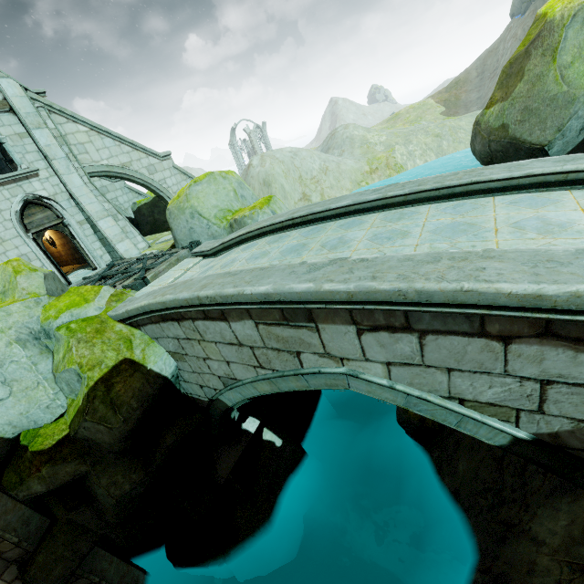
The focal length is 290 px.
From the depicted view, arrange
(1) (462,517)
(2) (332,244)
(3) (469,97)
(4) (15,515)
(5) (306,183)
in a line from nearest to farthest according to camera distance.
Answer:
1. (2) (332,244)
2. (4) (15,515)
3. (1) (462,517)
4. (5) (306,183)
5. (3) (469,97)

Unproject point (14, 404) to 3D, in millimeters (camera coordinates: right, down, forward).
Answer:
(-5828, 2364, 6125)

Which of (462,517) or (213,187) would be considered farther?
(213,187)

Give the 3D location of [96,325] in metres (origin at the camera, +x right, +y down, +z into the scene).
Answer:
(-4.24, 0.72, 6.32)

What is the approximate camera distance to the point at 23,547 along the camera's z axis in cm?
649

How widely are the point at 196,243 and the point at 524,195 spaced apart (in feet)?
29.3

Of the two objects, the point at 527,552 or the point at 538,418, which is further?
the point at 527,552

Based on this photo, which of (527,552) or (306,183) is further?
(306,183)

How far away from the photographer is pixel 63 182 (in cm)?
1123

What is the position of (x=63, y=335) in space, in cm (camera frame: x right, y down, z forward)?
(-477, 90, 609)

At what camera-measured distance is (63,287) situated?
768 centimetres

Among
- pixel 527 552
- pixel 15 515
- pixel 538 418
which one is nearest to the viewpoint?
pixel 538 418

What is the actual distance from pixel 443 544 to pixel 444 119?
59.1 m

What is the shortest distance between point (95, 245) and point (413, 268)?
530 inches

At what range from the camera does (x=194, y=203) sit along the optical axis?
10039 millimetres

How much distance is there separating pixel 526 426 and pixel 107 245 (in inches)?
562

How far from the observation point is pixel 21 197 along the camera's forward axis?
10.3m

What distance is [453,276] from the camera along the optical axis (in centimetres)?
262

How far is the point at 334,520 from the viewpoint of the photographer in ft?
33.6

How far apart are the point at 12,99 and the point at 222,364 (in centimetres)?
1232

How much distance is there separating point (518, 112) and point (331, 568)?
46.2ft

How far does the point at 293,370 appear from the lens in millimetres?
4566

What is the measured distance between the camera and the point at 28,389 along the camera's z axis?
608 centimetres
